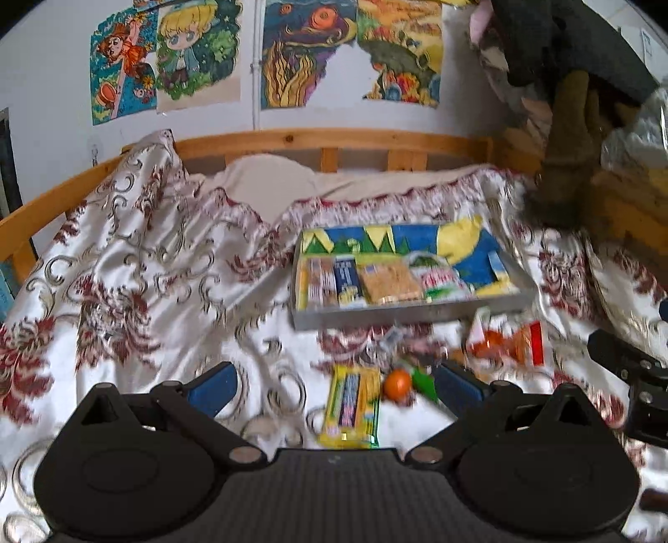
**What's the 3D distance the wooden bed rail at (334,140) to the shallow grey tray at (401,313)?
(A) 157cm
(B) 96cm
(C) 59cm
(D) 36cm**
C

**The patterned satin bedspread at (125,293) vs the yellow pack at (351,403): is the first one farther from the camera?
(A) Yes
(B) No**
A

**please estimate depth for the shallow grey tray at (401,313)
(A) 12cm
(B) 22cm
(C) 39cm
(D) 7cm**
C

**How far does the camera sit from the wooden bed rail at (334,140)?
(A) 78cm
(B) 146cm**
A

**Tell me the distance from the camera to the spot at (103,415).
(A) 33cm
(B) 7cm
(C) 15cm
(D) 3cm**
B

